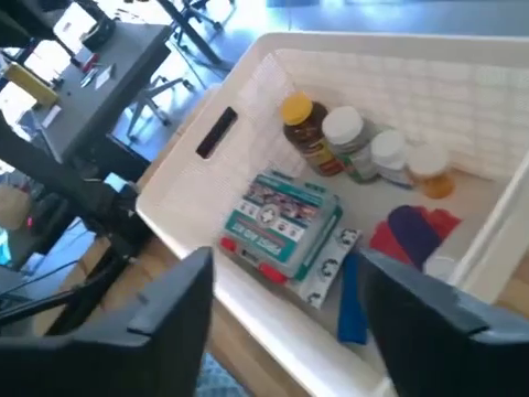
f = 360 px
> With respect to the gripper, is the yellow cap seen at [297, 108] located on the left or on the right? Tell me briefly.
Confirmed: right.
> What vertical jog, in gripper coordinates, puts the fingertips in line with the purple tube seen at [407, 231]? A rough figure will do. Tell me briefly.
The gripper should go 12 centimetres down.
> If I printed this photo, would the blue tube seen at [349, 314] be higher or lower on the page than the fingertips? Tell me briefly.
In the photo, the blue tube seen at [349, 314] appears lower than the fingertips.
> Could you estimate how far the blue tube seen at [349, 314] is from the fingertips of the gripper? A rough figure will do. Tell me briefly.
The blue tube seen at [349, 314] is 35 centimetres away.
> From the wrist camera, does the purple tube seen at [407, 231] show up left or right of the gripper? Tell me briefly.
Pretty sure it's right.
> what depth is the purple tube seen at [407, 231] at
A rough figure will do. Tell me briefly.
Depth: 41 centimetres.
